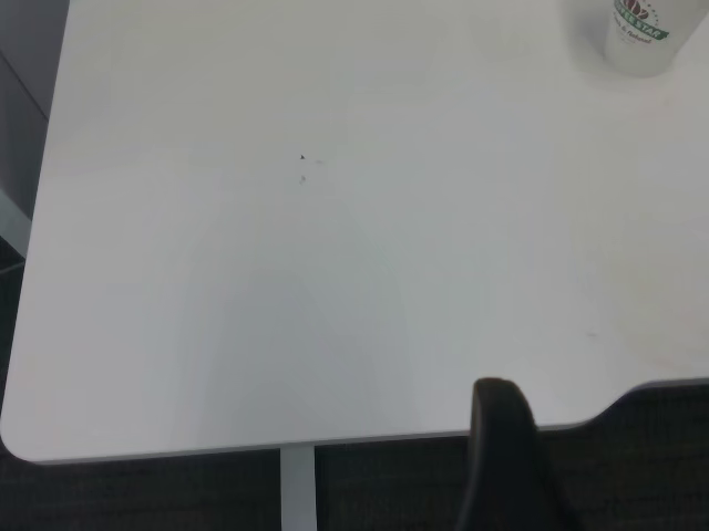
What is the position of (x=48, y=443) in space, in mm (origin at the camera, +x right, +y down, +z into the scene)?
(-219, 118, 477)

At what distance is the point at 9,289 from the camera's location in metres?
1.454

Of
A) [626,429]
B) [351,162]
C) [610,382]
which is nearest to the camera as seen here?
[610,382]

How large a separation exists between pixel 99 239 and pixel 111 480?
0.914 metres

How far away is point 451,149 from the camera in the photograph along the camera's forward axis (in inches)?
22.08

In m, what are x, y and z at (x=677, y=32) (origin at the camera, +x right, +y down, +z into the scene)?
(0.243, -0.187, 0.529)

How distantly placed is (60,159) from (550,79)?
0.421 meters

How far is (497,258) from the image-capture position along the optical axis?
517mm

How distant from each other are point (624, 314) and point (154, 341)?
343 millimetres

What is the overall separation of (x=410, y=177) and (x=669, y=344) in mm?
230

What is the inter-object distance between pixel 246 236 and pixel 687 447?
107.8cm

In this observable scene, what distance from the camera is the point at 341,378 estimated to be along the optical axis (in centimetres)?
48.4

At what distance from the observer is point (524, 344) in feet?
1.599

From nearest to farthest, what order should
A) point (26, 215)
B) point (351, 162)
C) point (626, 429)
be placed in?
point (351, 162) → point (26, 215) → point (626, 429)

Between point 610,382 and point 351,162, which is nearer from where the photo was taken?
point 610,382

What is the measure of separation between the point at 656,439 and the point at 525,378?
95.0 cm

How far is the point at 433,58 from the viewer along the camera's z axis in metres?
0.601

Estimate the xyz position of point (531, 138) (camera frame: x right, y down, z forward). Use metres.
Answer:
(0.139, -0.111, 0.561)

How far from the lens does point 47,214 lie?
0.557m

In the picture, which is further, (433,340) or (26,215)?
(26,215)

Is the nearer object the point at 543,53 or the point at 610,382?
the point at 610,382

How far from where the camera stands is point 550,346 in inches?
19.12

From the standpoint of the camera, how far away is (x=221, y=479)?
1291 mm
